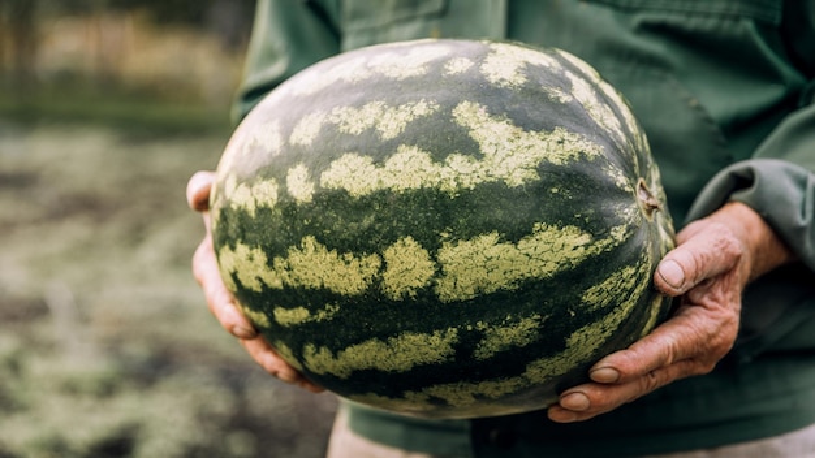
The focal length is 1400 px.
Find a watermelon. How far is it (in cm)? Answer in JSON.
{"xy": [442, 227], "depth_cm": 98.4}
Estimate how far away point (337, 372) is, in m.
1.06
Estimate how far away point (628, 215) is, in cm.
101.4
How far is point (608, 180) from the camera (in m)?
1.01
